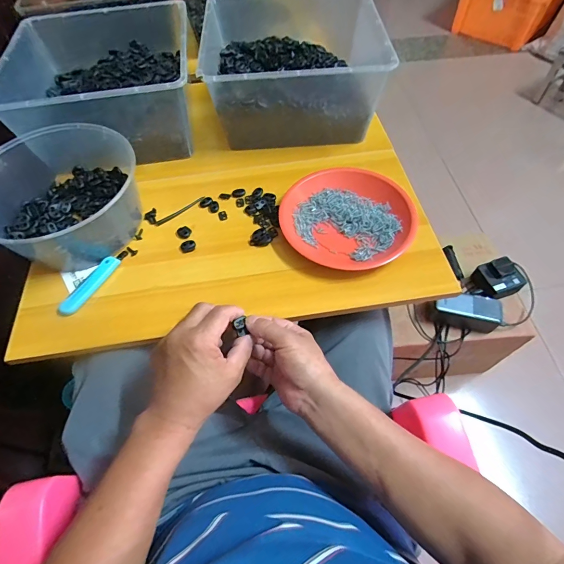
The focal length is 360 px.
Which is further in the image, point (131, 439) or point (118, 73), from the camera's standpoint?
point (118, 73)

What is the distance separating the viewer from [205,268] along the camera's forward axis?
1.718 ft

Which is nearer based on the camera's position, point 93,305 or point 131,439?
point 131,439

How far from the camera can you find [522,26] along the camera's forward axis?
1.866 metres

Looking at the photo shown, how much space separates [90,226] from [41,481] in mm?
309

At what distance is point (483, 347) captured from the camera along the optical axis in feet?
2.716

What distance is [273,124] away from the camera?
2.014ft

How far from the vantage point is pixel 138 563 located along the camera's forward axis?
0.292 metres

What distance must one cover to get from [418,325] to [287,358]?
0.470 meters

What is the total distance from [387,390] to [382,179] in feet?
1.041

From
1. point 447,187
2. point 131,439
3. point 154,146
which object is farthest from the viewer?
point 447,187

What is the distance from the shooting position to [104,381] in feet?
1.510

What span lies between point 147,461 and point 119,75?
0.641m

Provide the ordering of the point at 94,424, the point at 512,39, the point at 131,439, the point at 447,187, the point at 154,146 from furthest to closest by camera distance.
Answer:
the point at 512,39 > the point at 447,187 > the point at 154,146 > the point at 94,424 > the point at 131,439

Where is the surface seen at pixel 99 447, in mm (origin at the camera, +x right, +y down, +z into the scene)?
(-218, 198, 429)

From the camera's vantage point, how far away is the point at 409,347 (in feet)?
2.456

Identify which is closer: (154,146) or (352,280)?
(352,280)

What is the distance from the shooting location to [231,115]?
0.602 metres

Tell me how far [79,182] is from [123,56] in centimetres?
29.8

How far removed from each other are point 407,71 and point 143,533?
1.783 metres

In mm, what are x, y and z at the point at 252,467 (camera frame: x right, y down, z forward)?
(-35, 219, 424)

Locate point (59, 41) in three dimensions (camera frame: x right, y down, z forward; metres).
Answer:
(-0.436, -0.471, 0.704)

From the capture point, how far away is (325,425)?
0.362 meters
